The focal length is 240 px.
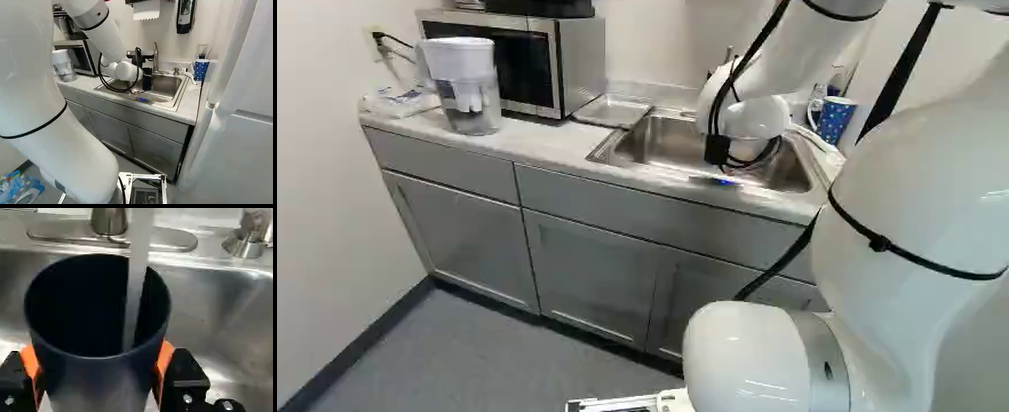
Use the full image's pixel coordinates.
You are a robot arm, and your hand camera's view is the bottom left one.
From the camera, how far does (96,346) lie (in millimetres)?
187

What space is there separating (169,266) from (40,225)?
8.39 inches

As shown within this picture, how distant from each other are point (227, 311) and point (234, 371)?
4.68 inches

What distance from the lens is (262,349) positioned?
15.19 inches

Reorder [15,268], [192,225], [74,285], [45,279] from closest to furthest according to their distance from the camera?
[45,279]
[74,285]
[15,268]
[192,225]

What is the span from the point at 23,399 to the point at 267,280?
0.329 metres

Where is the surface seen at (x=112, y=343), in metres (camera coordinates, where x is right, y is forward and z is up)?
(-0.020, 0.190, -0.027)

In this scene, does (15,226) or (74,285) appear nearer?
(74,285)

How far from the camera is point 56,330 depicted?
0.156m

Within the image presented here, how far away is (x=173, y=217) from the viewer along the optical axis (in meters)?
0.412

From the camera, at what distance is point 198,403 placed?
0.134 m

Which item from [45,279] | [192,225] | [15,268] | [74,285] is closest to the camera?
[45,279]

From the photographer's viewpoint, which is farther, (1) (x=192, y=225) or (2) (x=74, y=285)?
(1) (x=192, y=225)

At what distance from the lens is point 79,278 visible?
0.505 ft

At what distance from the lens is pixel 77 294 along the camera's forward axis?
0.521ft

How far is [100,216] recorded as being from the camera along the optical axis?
311 mm

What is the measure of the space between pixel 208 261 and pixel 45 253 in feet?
0.758

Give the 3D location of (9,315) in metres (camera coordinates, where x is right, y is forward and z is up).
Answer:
(-0.234, 0.403, -0.012)

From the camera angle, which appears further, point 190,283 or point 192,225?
point 192,225

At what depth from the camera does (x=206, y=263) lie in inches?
13.45

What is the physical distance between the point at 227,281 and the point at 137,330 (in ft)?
0.741

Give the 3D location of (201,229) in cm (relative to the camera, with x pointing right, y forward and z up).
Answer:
(10.1, 39.0, 12.9)

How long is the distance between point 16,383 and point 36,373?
1.5 centimetres
